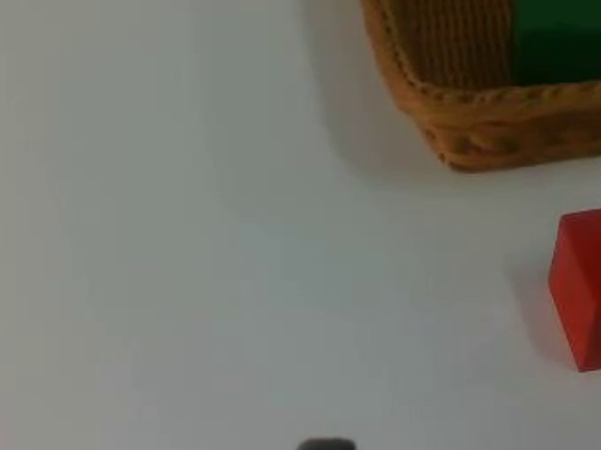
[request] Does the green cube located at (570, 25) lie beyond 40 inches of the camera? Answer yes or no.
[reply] No.
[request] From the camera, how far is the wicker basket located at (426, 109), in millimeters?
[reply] The depth is 470 millimeters.
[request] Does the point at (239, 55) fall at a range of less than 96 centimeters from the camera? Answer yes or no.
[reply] Yes.
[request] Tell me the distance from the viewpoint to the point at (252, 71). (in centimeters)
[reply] Roughly 58.4 centimeters.
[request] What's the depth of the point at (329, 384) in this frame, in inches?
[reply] The camera is 17.9 inches from the point at (329, 384).
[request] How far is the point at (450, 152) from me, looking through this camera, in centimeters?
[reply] That's 51.6 centimeters.
